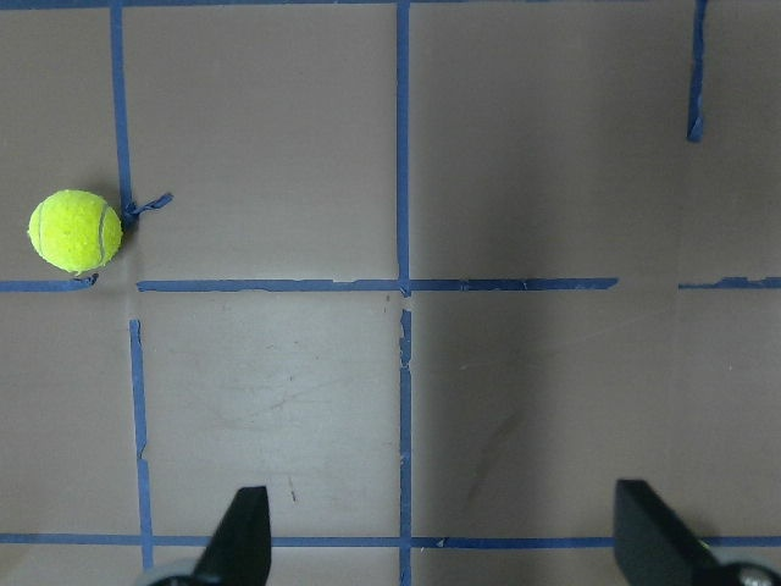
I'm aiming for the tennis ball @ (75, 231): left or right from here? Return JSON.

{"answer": "left"}

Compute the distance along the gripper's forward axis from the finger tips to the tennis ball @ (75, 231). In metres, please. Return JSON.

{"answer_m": 0.287}

